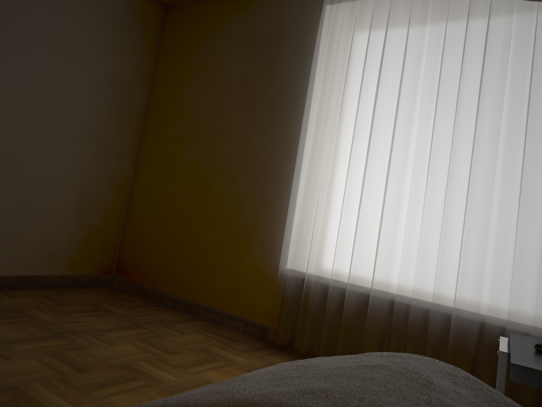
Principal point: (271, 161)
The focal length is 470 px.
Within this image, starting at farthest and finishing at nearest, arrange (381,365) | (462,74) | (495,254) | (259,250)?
(259,250) → (462,74) → (495,254) → (381,365)

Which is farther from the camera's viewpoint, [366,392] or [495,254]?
[495,254]

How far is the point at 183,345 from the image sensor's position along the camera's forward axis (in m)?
2.60

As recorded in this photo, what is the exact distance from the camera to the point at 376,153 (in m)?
2.66

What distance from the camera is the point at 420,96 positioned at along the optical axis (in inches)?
103

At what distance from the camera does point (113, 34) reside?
378 cm

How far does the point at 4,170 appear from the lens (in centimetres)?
316

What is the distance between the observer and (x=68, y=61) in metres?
3.48

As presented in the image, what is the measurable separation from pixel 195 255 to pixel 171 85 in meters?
1.45

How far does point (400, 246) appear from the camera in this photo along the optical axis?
2.52 m

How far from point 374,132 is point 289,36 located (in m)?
1.05

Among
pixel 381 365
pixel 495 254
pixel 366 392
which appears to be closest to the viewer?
pixel 366 392

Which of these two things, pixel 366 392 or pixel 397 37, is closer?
pixel 366 392

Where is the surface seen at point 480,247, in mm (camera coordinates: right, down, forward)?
(1008, 413, 2250)

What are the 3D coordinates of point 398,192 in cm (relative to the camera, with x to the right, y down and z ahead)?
(69, 17, 253)

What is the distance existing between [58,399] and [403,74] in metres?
2.25

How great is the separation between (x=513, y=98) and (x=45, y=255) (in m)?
3.22

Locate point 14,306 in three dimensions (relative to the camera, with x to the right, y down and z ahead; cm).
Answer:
(-156, 88, 284)

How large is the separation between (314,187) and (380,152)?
0.46m

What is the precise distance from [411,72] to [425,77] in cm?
8

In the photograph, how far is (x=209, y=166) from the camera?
3.51 metres

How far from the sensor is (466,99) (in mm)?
2437

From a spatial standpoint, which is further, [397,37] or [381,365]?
[397,37]
